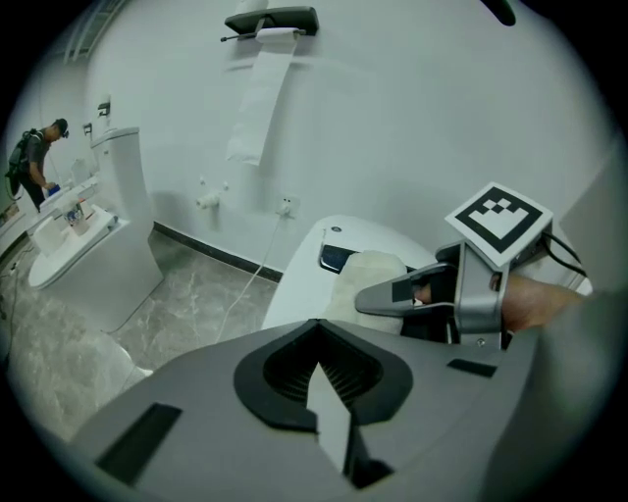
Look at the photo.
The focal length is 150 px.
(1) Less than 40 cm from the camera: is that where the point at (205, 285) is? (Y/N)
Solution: N
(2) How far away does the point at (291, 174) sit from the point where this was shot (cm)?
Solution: 46.3 cm
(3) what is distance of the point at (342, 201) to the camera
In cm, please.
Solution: 48.4 cm
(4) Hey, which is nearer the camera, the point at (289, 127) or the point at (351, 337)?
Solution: The point at (351, 337)
